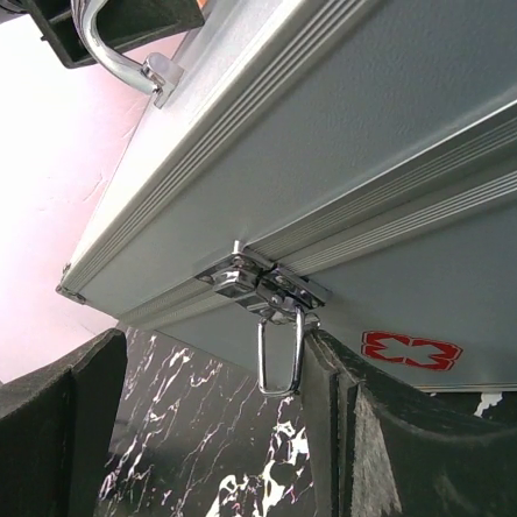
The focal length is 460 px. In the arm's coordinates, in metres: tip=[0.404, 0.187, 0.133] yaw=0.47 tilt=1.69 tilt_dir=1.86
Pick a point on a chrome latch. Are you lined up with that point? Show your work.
Chrome latch: pixel (262, 285)
Going straight down, the gripper lands at: (439, 447)
Error right in the image ≈ 0.025 m (measured in the arm's xy plane; from this camera angle, the point appears left of the landing spot)
Error up in the image ≈ 0.000 m
Image right, in the arm's axes = (cos(yaw), sin(yaw)) = (cos(0.47), sin(0.47)) = (0.892, 0.453)
Image up, in the arm's axes = (-sin(yaw), cos(yaw)) = (-0.453, 0.892)
Move = error right × image right + error up × image up = 0.025 × (0.892, 0.453) + 0.000 × (-0.453, 0.892) = (0.022, 0.011) m
Target = tip + move = (0.404, 0.187) + (0.022, 0.011) = (0.426, 0.198) m
Length of the move = √(0.022² + 0.011²) = 0.025 m
Lined up (within 0.02 m)? 0.025 ≥ 0.02, so no
